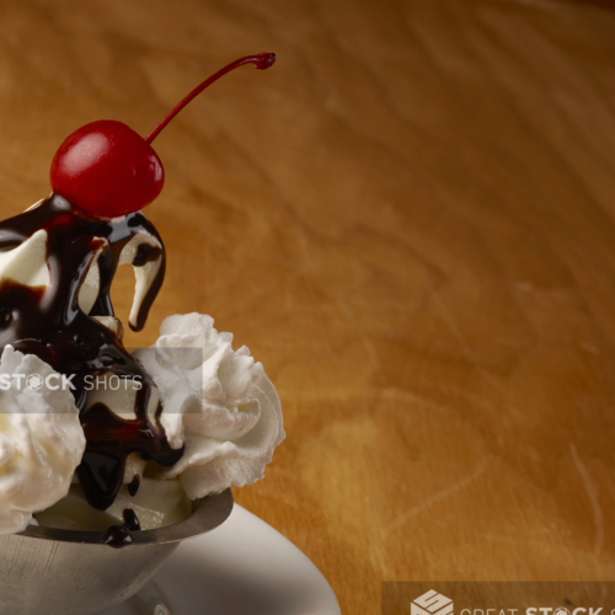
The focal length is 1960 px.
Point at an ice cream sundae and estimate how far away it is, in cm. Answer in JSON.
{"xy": [32, 363], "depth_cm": 38.7}
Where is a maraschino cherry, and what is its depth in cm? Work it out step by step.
Location: (121, 158)
Edge pixels: (65, 197), (272, 53)
Apparent span = sqrt((272 - 65)^2 + (197 - 53)^2) = 252 px
Physical span ≈ 5.1 cm
Depth = focal length * physical span / apparent span = 1960 * 5.1 / 252 = 39.7 cm
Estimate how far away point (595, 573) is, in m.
0.529
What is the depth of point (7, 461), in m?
0.377
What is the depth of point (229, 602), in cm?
43.9
